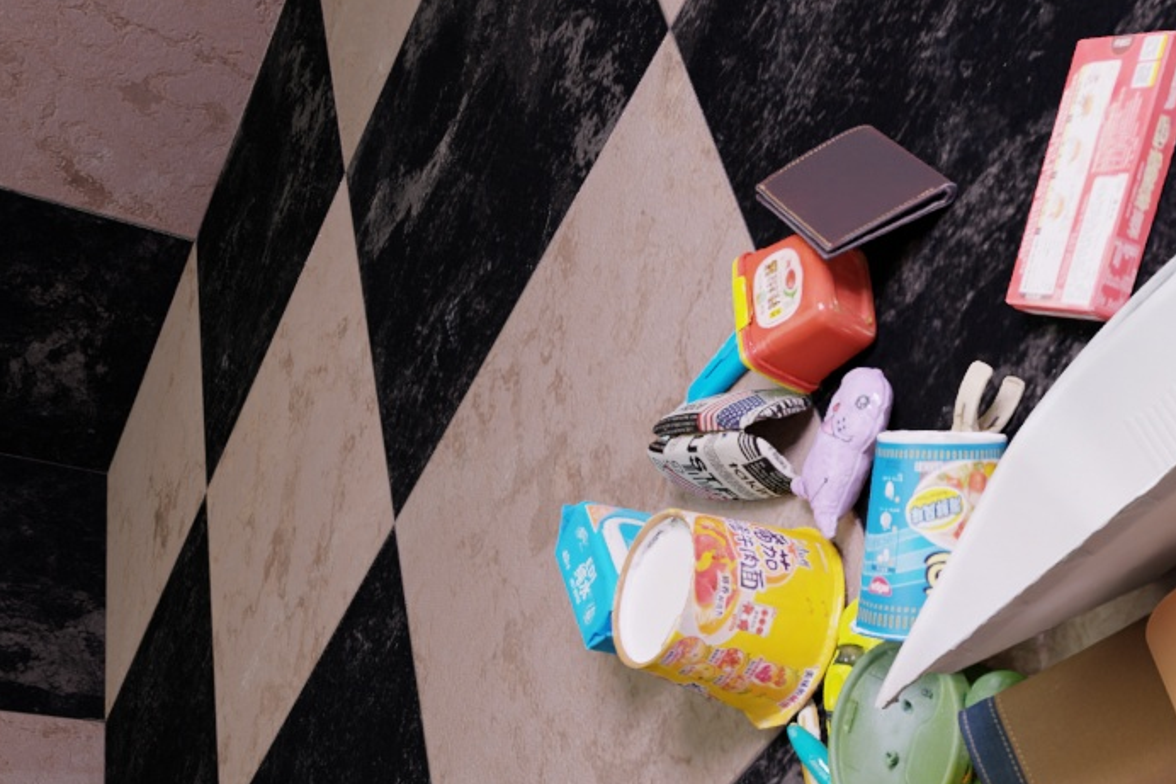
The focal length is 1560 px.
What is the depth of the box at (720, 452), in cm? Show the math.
Opposite edges: (652, 432), (802, 432)
Actual size ≈ 10.8 cm
Apparent size = 802 - 652 = 150 px
Distance = focal length * actual size / apparent size = 1560 * 10.8 / 150 = 112.3 cm
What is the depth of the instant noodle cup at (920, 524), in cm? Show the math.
Opposite edges: (962, 432), (857, 632)
Actual size ≈ 12.4 cm
Apparent size = sqrt((962 - 857)^2 + (632 - 432)^2) = 226 px
Distance = focal length * actual size / apparent size = 1560 * 12.4 / 226 = 85.6 cm
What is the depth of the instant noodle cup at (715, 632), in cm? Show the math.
Opposite edges: (612, 614), (842, 614)
Actual size ≈ 15.3 cm
Apparent size = 842 - 612 = 230 px
Distance = focal length * actual size / apparent size = 1560 * 15.3 / 230 = 103.8 cm
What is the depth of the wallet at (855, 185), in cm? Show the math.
Opposite edges: (756, 194), (955, 186)
Actual size ≈ 13.1 cm
Apparent size = sqrt((955 - 756)^2 + (194 - 186)^2) = 199 px
Distance = focal length * actual size / apparent size = 1560 * 13.1 / 199 = 102.7 cm
